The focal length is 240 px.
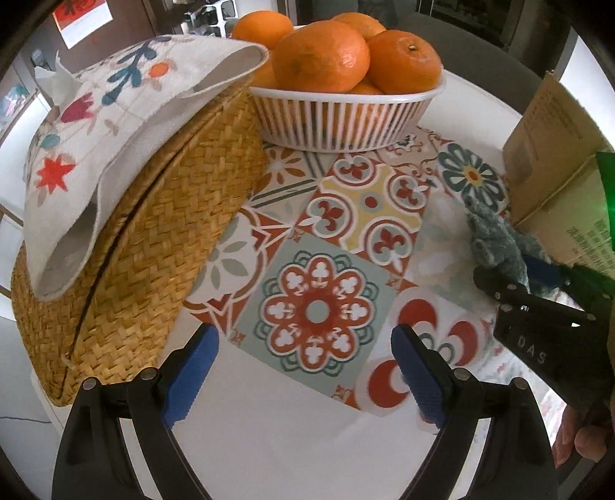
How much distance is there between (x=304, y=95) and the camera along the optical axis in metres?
0.134

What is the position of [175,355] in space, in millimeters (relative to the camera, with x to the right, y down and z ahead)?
(-53, 39, 81)

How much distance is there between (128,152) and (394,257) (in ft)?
0.588

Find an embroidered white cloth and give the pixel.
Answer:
(96, 131)

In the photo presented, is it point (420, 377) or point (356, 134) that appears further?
point (356, 134)

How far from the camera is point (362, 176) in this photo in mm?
199

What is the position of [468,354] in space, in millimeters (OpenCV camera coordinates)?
(128, 72, 142)

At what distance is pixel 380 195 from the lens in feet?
0.627

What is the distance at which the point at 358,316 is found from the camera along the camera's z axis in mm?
158

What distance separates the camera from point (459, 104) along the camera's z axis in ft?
0.822

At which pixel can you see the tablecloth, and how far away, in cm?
[319,308], 16.2 cm

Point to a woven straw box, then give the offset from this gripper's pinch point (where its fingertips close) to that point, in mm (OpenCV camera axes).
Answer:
[146, 246], offset (-85, -43, -23)

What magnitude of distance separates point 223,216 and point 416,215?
0.158 meters

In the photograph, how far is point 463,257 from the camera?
0.169m

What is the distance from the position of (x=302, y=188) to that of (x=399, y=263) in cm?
10.1

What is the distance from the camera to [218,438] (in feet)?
0.426

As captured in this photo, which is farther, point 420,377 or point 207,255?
point 207,255

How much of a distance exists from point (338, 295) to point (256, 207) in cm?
9.9

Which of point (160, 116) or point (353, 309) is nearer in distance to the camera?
point (160, 116)

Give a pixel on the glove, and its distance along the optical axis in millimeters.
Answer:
(496, 239), 130 millimeters

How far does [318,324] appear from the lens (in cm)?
15.8
